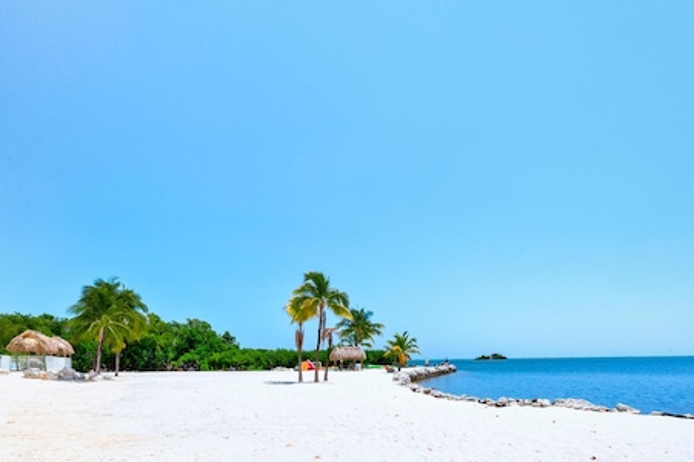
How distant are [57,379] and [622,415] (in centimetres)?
2923

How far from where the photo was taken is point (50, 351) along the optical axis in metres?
37.0

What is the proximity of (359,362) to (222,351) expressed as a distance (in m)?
14.3

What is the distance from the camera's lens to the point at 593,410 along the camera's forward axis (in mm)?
16848

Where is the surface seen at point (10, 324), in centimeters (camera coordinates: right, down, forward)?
(-3695, 1026, 5959)

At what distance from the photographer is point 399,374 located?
44.4m

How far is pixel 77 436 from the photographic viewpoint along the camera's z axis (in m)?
10.3

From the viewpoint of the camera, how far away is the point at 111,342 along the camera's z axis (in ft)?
138

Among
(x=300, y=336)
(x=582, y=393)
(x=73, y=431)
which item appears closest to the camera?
(x=73, y=431)

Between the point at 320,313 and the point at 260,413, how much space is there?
749 inches

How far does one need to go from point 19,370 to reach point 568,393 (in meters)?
38.7

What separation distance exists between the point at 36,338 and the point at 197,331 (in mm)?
17023

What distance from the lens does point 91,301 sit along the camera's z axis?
3742cm

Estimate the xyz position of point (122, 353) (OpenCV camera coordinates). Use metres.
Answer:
(-18.99, 10.37, 45.88)

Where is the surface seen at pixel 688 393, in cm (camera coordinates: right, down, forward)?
(2662, 1271, 4276)

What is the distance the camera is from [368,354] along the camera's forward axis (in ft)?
242

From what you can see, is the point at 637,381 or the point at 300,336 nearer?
the point at 300,336

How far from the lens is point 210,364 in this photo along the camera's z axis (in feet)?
161

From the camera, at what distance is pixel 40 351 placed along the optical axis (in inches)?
1445

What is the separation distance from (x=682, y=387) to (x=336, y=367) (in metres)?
33.2

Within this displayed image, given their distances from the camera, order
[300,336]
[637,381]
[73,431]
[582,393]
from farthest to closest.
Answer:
[637,381] > [582,393] > [300,336] > [73,431]
